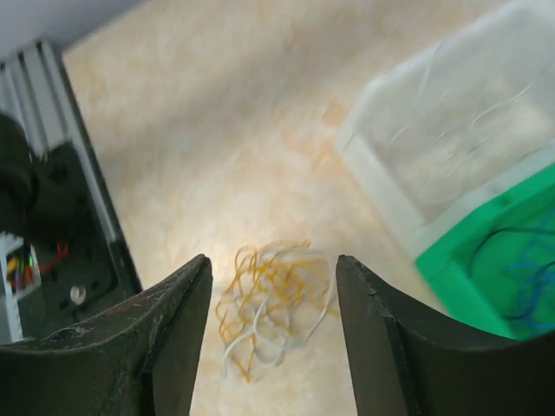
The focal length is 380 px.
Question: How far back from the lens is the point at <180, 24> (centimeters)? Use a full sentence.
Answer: From the viewpoint of this photo, the point at <180, 24> is 48 centimeters away.

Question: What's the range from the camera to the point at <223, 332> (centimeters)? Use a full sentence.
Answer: The point at <223, 332> appears at a camera distance of 31 centimeters.

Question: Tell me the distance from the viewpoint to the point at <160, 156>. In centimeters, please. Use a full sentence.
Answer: The distance between the lens and the point at <160, 156> is 40 centimeters.

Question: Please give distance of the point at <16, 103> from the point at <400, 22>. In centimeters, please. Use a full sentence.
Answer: From the point at <16, 103> to the point at <400, 22> it is 48 centimeters.

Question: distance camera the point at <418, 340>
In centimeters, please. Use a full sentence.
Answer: From the lens, the point at <418, 340> is about 7 centimeters away.

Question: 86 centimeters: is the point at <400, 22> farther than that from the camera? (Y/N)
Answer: N.

